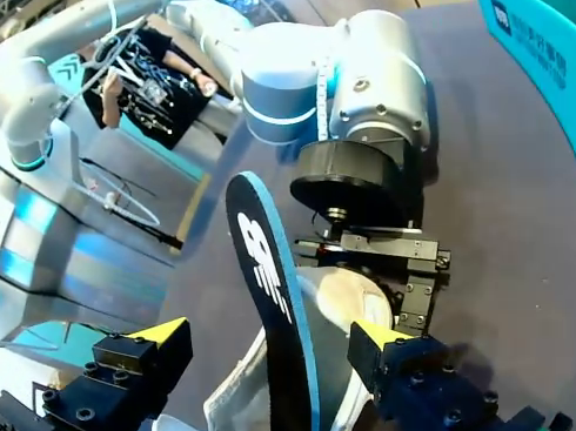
Seen from the camera, point (112, 96) lies at a depth of 76.6 centimetres.
The distance between the lens and point (65, 290) is 44.9 centimetres.
Point (281, 181) appears at a camera distance of 37.3 centimetres.
Looking at point (429, 354) and point (315, 95), the camera sits closer to point (429, 354).
The distance between the camera and point (193, 69) comes out to 103.9 centimetres.
The picture puts point (232, 102) at a depth of 118.1 centimetres.
